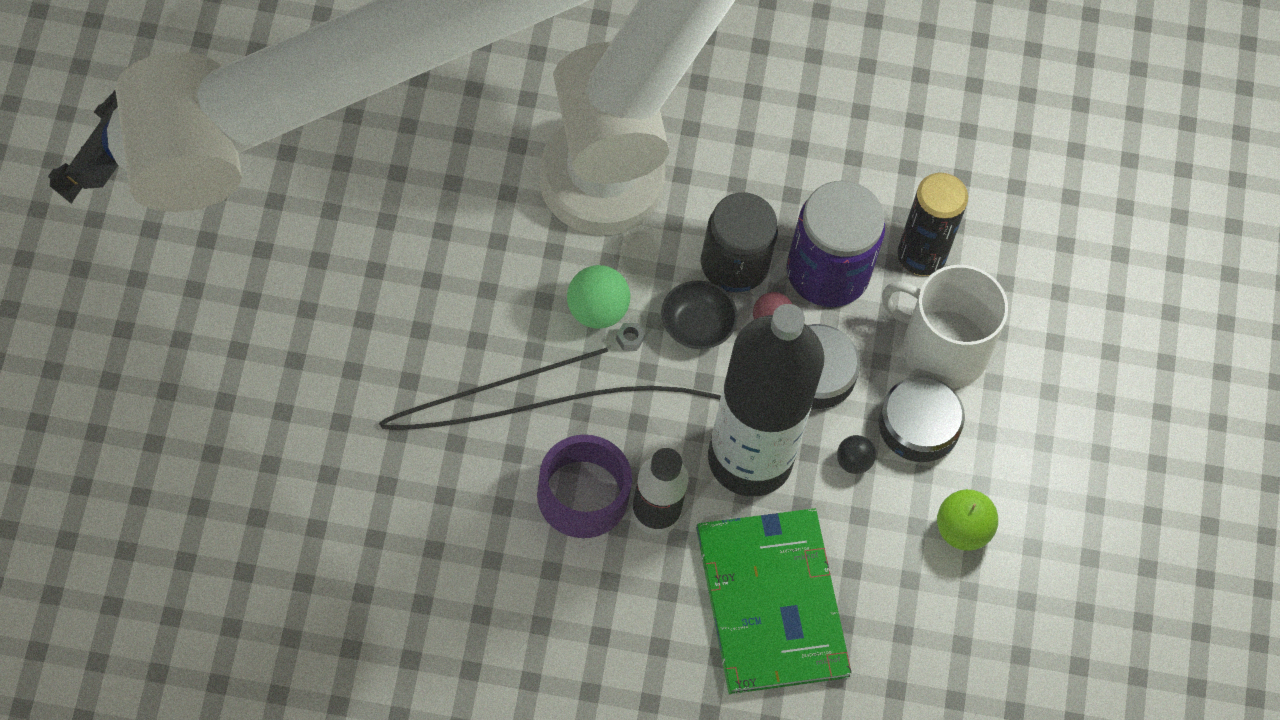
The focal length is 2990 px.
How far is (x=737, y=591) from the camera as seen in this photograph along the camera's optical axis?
2967mm

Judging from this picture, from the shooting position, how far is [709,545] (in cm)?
298.7

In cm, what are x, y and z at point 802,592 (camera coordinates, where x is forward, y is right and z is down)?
(297.2, 16.2, 23.1)

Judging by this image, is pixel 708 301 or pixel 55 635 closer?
pixel 55 635

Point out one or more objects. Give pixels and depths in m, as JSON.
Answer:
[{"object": "bottle", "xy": [660, 492], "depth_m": 2.917}, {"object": "can", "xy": [932, 223], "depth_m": 3.054}]

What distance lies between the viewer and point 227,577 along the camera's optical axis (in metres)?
2.943

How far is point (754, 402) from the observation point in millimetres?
2842

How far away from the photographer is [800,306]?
10.265ft

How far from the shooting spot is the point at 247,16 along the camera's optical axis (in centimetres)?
323.2

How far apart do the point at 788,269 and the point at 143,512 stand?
0.712 meters

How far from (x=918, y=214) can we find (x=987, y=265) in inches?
5.74

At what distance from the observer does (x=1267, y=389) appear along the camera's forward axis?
123.23 inches

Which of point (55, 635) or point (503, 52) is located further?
point (503, 52)

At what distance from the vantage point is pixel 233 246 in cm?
310.6

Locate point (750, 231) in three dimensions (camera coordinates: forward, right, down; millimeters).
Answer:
(3054, 113, -131)

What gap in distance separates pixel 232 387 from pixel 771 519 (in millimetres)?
562

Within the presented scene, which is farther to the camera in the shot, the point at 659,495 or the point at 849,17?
the point at 849,17

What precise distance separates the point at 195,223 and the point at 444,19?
54.7 cm
